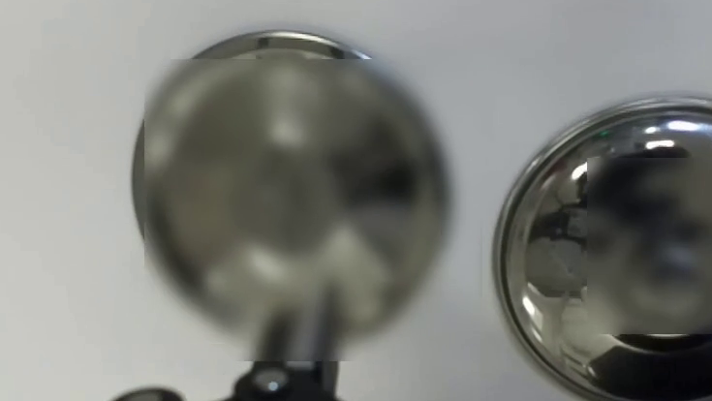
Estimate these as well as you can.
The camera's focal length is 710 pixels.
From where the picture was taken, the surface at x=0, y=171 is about 248 mm away.
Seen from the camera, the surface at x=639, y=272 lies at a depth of 206 mm.
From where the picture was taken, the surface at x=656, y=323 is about 209 mm away.
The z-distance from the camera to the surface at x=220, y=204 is 232 mm.
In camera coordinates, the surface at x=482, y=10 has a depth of 201 mm.
